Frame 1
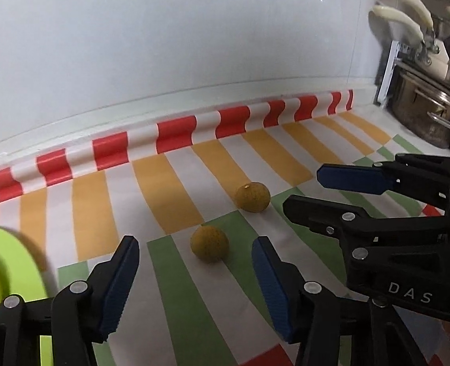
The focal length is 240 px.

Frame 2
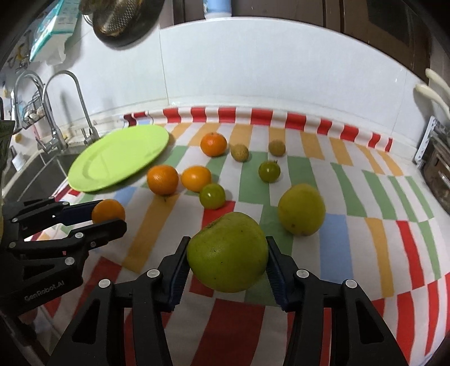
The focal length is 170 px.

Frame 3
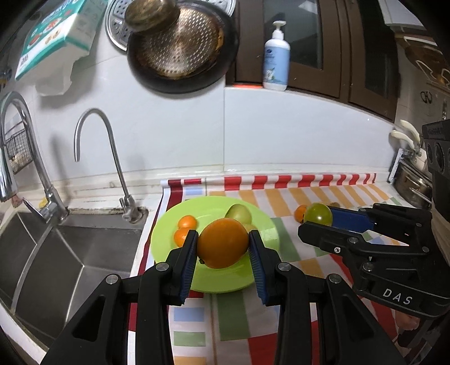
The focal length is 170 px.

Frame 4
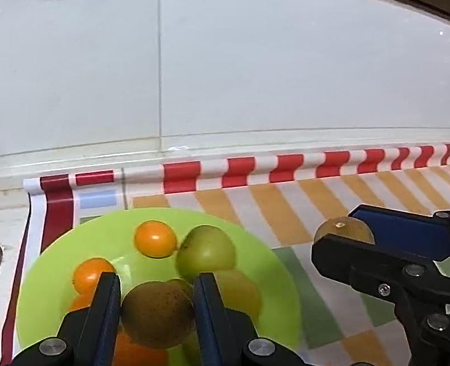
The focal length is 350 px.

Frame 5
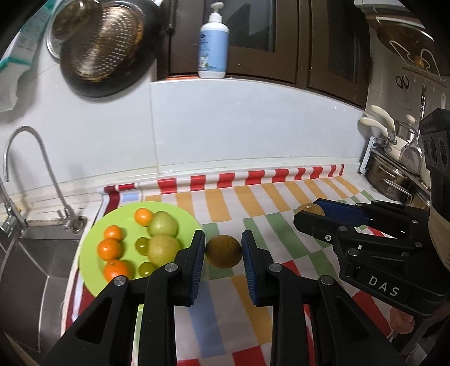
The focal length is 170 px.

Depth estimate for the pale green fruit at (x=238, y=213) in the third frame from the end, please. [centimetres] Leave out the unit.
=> 29.3
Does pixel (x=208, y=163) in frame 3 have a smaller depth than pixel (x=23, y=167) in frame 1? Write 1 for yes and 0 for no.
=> 0
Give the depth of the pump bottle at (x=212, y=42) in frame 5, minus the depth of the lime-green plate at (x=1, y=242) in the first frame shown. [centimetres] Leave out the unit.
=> 10.9
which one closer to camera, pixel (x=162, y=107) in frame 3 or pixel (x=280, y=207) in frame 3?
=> pixel (x=162, y=107) in frame 3
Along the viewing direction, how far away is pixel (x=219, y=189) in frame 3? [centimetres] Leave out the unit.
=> 43.0
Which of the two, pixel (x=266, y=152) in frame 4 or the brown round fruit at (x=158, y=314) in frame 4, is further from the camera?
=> pixel (x=266, y=152) in frame 4
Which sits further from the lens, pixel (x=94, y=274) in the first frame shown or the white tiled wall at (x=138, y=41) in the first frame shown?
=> white tiled wall at (x=138, y=41) in the first frame shown
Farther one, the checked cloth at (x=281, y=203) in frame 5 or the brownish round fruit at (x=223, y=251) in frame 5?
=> checked cloth
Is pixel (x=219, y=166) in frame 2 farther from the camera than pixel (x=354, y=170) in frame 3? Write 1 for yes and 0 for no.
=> 0
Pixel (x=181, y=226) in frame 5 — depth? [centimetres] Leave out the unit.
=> 28.9
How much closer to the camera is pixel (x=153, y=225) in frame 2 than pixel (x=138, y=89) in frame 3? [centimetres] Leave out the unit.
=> 11.4
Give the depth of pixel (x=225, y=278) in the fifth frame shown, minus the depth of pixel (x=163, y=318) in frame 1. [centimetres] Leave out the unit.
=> 8.8
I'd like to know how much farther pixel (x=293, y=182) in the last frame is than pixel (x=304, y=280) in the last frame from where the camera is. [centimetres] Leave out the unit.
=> 37.6
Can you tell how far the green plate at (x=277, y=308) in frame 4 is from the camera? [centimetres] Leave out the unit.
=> 25.8
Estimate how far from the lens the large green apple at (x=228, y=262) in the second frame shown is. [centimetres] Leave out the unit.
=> 8.0
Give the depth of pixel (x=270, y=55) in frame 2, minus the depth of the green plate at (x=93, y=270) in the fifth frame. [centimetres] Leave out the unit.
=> 6.7
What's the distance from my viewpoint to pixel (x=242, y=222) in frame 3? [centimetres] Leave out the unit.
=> 28.8
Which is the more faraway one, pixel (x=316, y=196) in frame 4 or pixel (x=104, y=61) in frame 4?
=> pixel (x=316, y=196) in frame 4
